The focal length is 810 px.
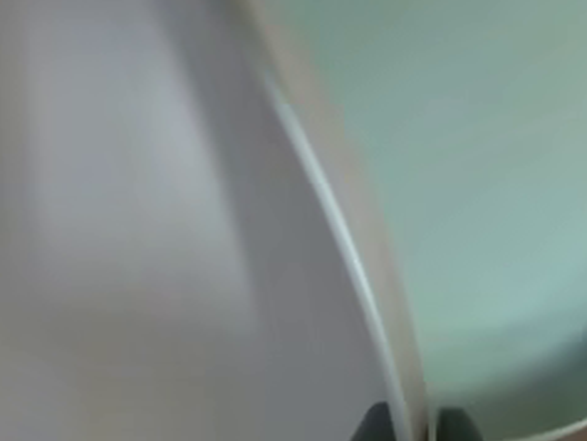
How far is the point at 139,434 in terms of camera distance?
139 millimetres

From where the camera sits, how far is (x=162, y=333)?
0.421 feet

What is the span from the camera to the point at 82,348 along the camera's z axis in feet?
0.45

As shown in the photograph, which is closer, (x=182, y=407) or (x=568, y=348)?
(x=182, y=407)

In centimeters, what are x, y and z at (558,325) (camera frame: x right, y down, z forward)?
(7.0, 2.8, 20.6)

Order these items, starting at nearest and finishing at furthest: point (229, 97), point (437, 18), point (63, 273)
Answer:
point (229, 97)
point (63, 273)
point (437, 18)

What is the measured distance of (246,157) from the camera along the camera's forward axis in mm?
109

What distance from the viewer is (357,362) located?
0.371ft

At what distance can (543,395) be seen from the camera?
21.1 centimetres

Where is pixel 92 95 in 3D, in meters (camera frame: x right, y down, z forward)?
(-0.026, -0.017, 0.113)

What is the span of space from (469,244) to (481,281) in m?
0.01

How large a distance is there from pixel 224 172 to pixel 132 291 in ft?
0.09

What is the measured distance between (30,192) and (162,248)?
0.02 m

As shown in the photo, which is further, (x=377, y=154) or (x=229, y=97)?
(x=377, y=154)

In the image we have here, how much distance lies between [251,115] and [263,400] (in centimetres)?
4.4

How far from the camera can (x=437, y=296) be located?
0.21 m

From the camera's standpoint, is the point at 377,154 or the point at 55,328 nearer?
the point at 55,328

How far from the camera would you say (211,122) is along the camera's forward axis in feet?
0.35

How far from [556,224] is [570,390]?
45mm

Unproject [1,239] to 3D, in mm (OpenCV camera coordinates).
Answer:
(-45, 2, 134)

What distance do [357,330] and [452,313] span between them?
10.9cm

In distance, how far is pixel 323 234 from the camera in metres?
0.11

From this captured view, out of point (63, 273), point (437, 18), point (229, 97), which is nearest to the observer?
point (229, 97)
